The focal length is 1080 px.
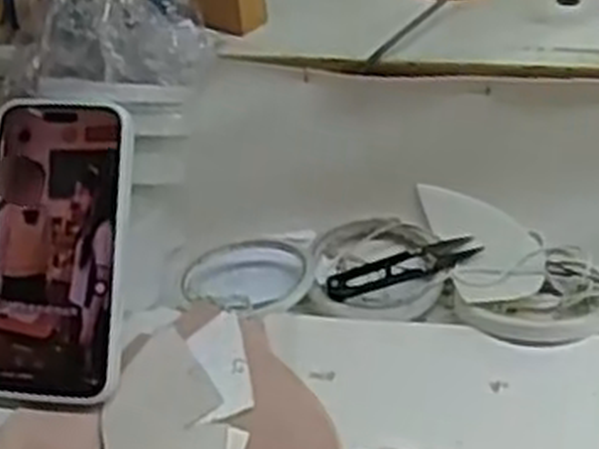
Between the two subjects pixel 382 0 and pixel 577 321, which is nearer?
pixel 577 321

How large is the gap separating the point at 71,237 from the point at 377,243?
214mm

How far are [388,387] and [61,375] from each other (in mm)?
180

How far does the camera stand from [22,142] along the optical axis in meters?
0.614

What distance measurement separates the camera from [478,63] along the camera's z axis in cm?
68.2

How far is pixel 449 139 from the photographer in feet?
2.316

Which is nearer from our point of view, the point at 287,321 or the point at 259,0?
the point at 287,321

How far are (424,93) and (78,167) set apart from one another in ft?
0.770

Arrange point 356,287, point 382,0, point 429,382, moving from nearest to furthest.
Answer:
point 429,382
point 356,287
point 382,0

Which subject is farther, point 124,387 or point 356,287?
point 356,287

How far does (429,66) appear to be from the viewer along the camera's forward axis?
0.690 metres

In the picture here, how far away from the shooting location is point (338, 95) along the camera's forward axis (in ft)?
2.333

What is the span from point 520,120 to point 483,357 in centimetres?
16.8

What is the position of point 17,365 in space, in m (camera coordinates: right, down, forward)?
(-0.158, 0.079, 0.607)

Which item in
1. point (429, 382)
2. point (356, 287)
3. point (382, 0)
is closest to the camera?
point (429, 382)

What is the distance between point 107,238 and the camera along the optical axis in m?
0.596

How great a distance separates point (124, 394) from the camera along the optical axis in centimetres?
59.7

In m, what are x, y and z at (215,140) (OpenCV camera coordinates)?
(-0.056, -0.055, 0.714)

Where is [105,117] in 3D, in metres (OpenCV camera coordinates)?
(-0.107, -0.059, 0.596)

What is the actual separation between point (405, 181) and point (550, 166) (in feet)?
0.307

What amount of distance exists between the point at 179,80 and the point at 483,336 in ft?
0.756

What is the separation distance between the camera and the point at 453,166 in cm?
70.8

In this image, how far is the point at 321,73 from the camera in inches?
28.09
